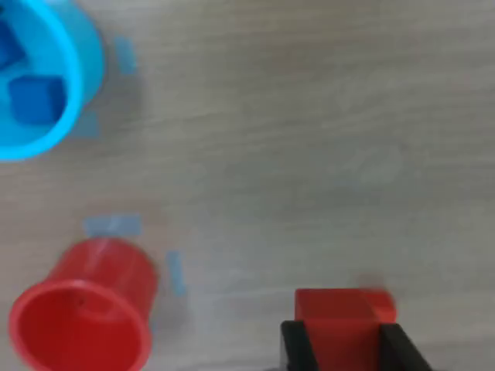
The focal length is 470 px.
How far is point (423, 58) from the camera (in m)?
0.314
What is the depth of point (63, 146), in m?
0.341
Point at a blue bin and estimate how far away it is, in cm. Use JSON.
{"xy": [57, 36], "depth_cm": 23.9}
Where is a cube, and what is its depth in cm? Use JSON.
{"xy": [39, 100], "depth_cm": 29.5}
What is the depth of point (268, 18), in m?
0.304
